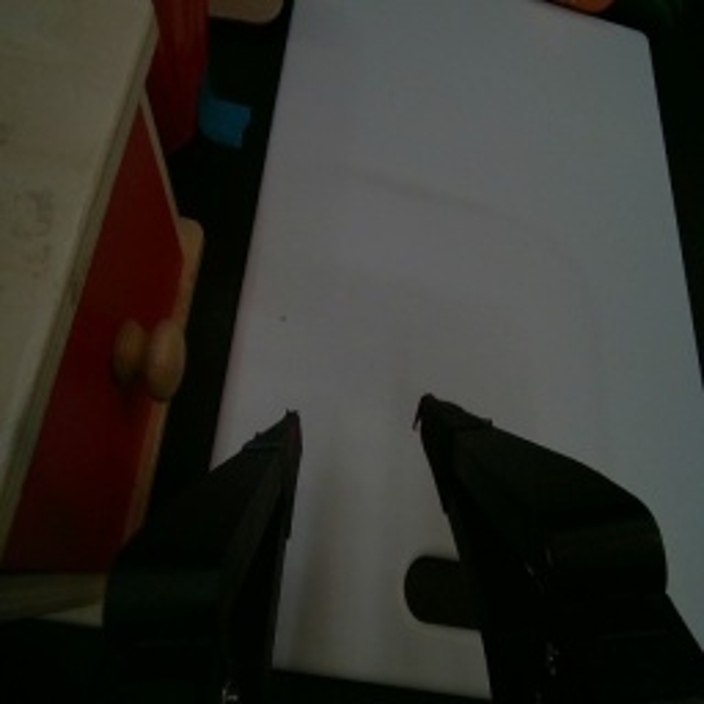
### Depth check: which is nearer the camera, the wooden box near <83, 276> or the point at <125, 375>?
the wooden box near <83, 276>

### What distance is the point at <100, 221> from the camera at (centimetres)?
11.5 cm

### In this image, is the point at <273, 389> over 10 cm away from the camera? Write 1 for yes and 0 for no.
1

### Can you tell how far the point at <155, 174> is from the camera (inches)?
6.3 in

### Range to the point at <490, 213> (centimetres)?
24.6 cm

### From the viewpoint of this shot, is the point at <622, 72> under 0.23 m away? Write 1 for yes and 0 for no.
0

